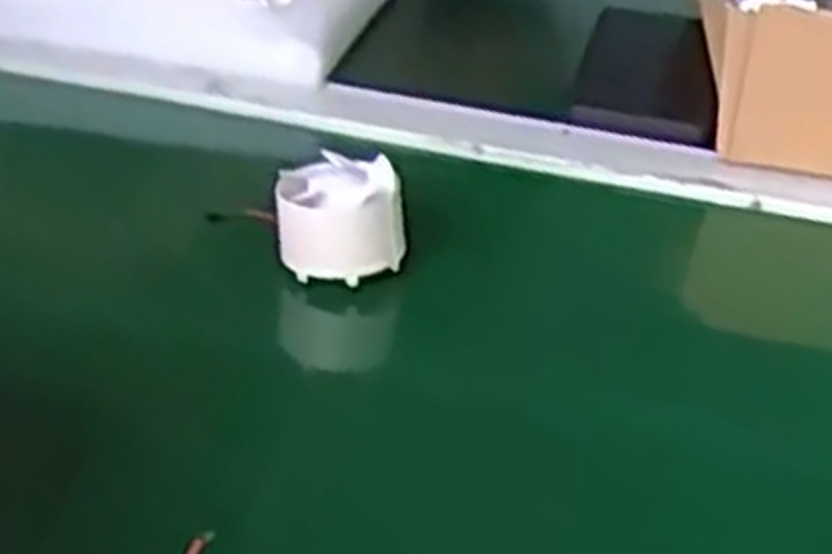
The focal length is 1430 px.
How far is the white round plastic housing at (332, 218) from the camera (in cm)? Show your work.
Opposite edges: (339, 153), (339, 282)
True size ≈ 5.3 cm
Size in pixels = 282 - 153 = 129 px
Distance = focal length * true size / size in pixels = 1430 * 5.3 / 129 = 58.8 cm
